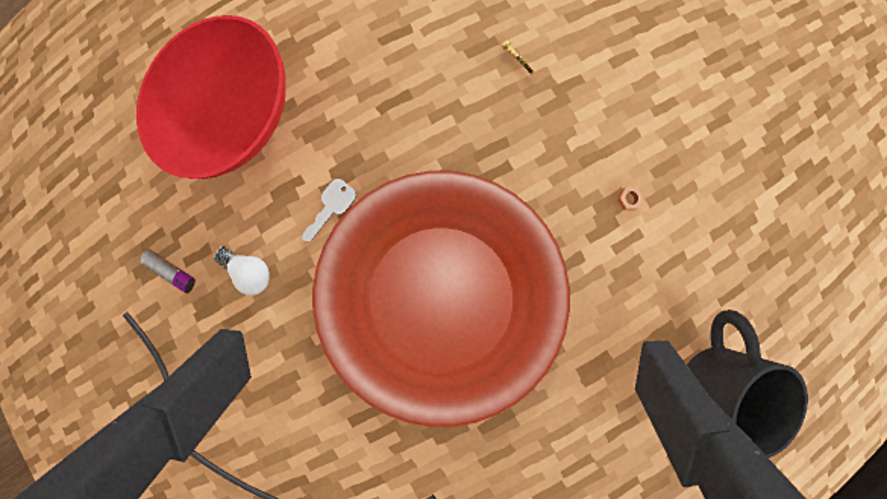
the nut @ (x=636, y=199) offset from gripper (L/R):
125 mm to the right
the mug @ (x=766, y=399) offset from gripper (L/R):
230 mm to the right
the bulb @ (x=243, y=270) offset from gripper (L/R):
156 mm to the left
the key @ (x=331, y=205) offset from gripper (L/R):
100 mm to the left
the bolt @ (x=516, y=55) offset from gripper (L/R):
35 mm to the right
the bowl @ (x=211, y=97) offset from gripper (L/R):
209 mm to the left
